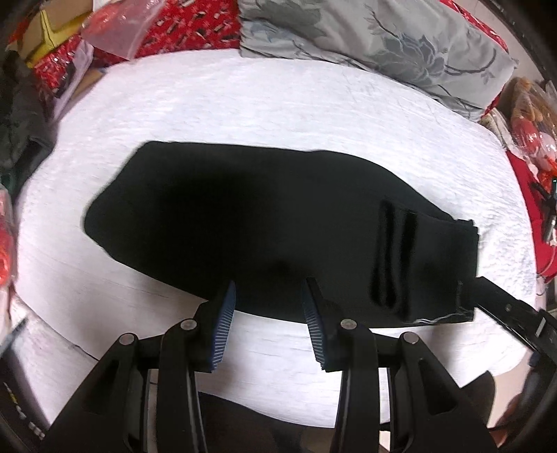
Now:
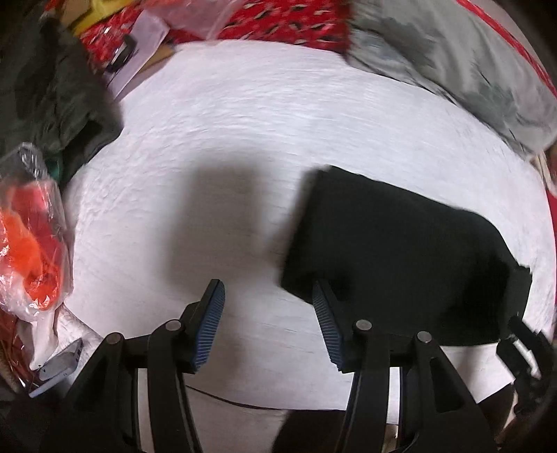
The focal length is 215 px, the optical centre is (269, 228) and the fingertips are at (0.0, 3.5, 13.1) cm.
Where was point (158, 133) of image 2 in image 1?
[86, 144]
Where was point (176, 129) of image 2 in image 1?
[100, 138]
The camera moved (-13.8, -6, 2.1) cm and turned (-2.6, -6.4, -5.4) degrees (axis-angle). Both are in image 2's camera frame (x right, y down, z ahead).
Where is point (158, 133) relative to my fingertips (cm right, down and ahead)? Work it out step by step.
In image 1: (86, 144)
Lens distortion: too large to triangulate
Depth by eye ≈ 22.9 cm
Right of the camera ≈ -14.2 cm
Down from the camera ≈ -12.1 cm
From the fingertips = (right, down, depth) - fingertips = (-14.2, -12.1, 22.9) - (0.0, 3.5, 13.1) = (-14.2, -15.6, 9.8) cm
Between the fingers? no
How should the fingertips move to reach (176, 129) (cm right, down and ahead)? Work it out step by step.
In image 1: (100, 138)
Lens distortion: too large to triangulate
Depth by eye ≈ 22.8 cm
Right of the camera ≈ -11.5 cm
Down from the camera ≈ -12.3 cm
From the fingertips = (right, down, depth) - fingertips = (-11.5, -12.3, 22.8) - (0.0, 3.5, 13.1) = (-11.5, -15.8, 9.7) cm
Between the fingers? no
